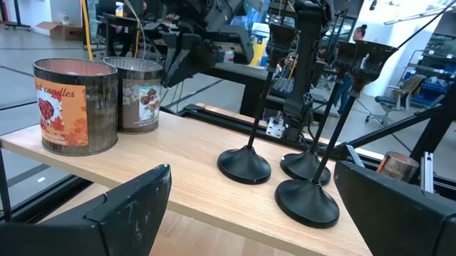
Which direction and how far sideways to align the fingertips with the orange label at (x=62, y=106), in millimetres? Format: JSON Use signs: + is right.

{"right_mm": -171}

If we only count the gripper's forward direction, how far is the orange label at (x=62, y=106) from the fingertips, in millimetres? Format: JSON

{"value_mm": 116}

